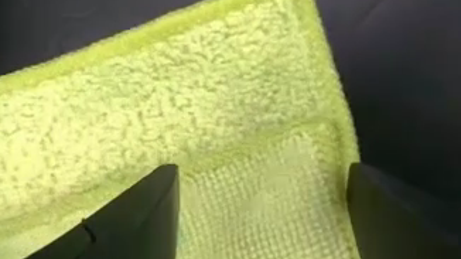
How far am I from the lime green towel at pixel x=202, y=94, measured at the fingertips in cm? No need to be exact. Format: JSON
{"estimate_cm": 3}
